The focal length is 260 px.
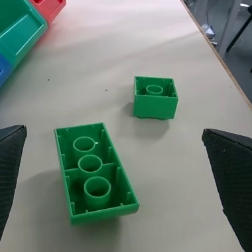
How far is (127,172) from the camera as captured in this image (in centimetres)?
16.1

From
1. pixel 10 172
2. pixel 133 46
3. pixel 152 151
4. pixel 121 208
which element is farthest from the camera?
pixel 133 46

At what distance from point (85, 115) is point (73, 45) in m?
0.14

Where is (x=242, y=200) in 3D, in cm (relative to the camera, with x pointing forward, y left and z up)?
(8.0, -3.4, -2.2)

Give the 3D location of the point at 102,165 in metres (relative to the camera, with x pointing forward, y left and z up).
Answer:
(0.129, 0.012, -0.019)

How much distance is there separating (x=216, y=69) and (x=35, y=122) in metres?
0.19

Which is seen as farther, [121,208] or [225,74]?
[225,74]

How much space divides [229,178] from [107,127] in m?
0.12

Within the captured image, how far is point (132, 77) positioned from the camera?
0.26 metres

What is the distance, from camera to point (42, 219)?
0.430 feet

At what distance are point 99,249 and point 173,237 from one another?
0.118ft

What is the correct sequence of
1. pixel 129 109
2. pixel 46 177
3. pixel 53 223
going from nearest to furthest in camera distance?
pixel 53 223 < pixel 46 177 < pixel 129 109

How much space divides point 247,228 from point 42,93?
0.19 m

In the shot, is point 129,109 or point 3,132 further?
point 129,109

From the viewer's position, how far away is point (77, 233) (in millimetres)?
128

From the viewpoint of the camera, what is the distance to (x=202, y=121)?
21.0cm

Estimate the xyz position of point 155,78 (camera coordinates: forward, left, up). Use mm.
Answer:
(213, -23, 38)

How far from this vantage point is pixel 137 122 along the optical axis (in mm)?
204

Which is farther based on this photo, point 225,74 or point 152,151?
point 225,74

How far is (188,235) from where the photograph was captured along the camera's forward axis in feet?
0.43

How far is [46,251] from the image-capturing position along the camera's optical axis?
0.12m

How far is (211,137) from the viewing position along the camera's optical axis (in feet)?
0.34

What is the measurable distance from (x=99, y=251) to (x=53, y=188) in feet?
0.14
